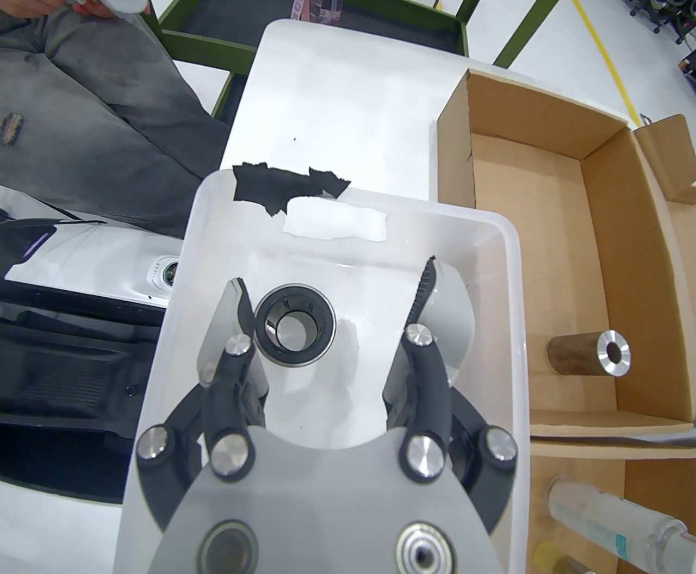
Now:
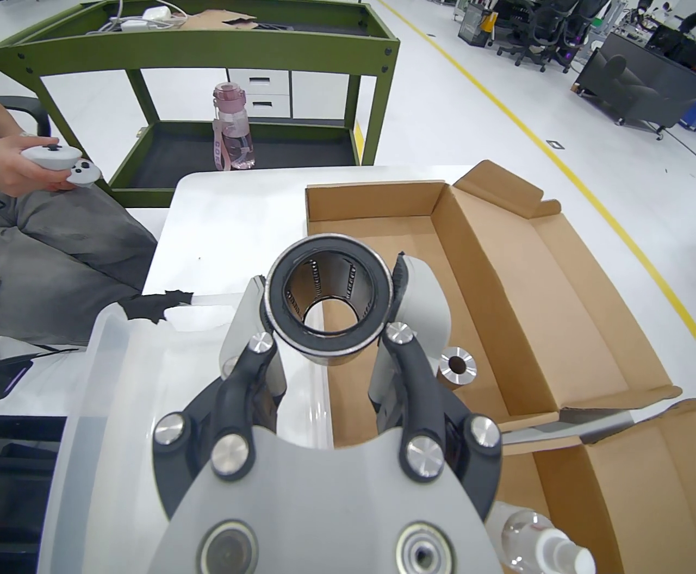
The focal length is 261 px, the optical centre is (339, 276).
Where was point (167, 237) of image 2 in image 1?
[251, 99]
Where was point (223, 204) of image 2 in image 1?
[325, 72]
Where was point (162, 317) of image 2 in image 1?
[283, 208]
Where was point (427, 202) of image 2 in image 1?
[590, 143]
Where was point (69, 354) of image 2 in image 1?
[98, 227]
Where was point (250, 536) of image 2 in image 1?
on the gripper
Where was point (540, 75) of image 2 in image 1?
[652, 36]
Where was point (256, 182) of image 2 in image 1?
[369, 53]
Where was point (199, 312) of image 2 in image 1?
[325, 212]
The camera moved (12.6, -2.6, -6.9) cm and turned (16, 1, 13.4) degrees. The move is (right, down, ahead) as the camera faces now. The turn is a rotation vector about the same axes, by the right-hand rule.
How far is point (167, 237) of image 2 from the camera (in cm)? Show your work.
Same point in image 1: (251, 99)
Lens distortion: small
With the camera's turn undone = (251, 99) rotated by (-16, -1, -13.4) degrees = (230, 211)
Disparity in x = 230 − 167 = 63 px
Pixels from centre = 230 − 339 = -109 px
Depth = (focal length × move right − pixels from centre × move ahead) / disparity = (261 × 12.6 − (-109) × (-6.9)) / 63 = (3288.6 − 752.1) / 63 = 2536.5 / 63 = 40.3 cm
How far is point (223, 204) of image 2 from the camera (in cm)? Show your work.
Same point in image 1: (325, 72)
Lens distortion: too large to triangulate
Depth by eye ≈ 43.7 cm
